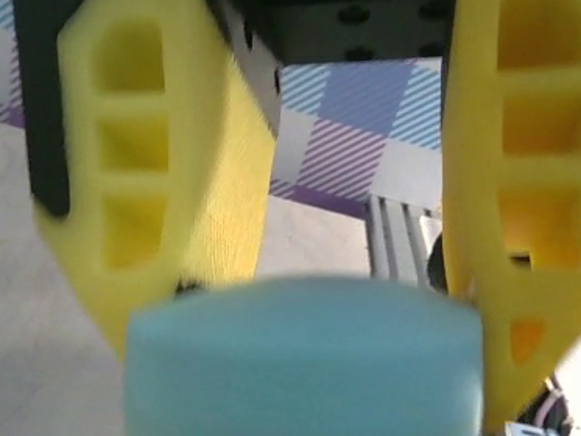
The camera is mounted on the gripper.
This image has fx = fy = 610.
[request] The spot at pixel (145,11) — depth in cm? Number only.
[reply] 8.2
[request] distance from camera to the spot at pixel (240,92) in cm? Number only.
[reply] 10.0
[request] How far does the spot at pixel (432,192) sit from the spot at pixel (513,400) in cm? Number only.
[reply] 69.2
[request] please estimate depth for the spot at pixel (408,376)
In cm, please. Number only.
[reply] 6.0
[request] Tell me the distance between the spot at pixel (240,92) and the spot at pixel (408,376). In cm, please. Number only.
[reply] 5.7
[request] How far does the spot at pixel (513,400) lie from the point of view of this shot in cm? Number only.
[reply] 7.5
[request] Report the point-to-point distance between the spot at pixel (201,179) and the spot at pixel (145,11). In cm, please. Number only.
[reply] 2.3
[request] How far away from the viewer does the spot at pixel (201,179) sit in cm? Number only.
[reply] 8.5
